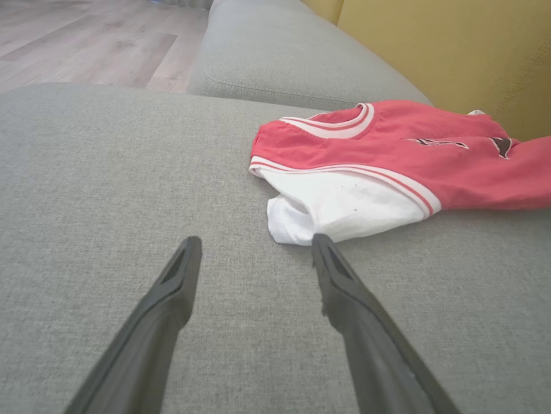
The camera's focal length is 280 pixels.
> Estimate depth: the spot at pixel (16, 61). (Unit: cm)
Approximately 120.9 centimetres
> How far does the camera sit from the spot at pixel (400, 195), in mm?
Approximately 206 millimetres
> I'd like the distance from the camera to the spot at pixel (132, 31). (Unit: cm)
Approximately 188.9 centimetres
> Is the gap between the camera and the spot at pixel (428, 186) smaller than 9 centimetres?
No
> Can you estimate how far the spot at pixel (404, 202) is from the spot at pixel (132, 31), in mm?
Approximately 2340 millimetres
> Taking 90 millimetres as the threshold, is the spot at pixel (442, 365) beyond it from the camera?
Yes
